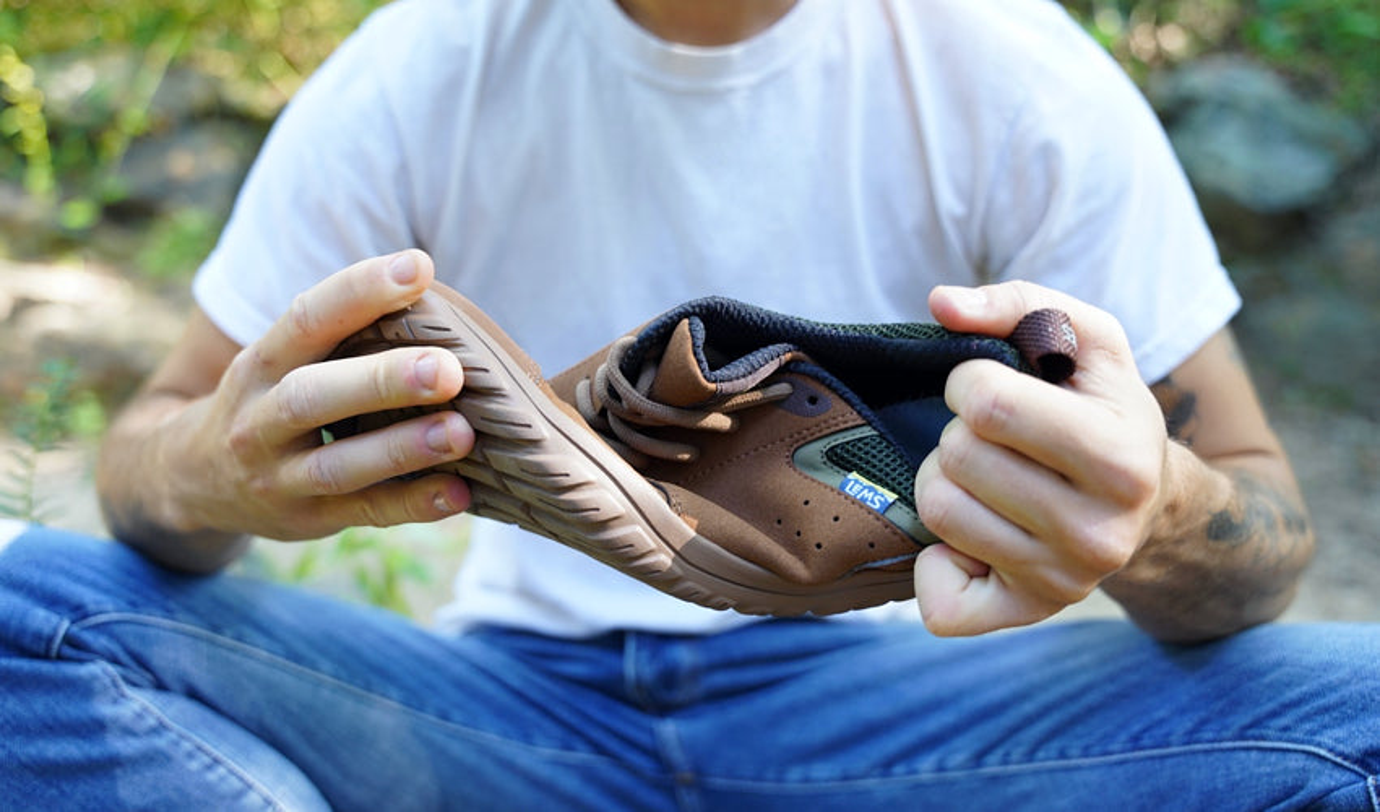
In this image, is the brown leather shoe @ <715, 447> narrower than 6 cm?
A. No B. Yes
A
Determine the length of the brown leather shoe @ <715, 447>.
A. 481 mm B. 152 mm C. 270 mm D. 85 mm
C
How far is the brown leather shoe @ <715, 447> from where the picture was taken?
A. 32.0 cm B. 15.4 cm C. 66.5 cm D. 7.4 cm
C
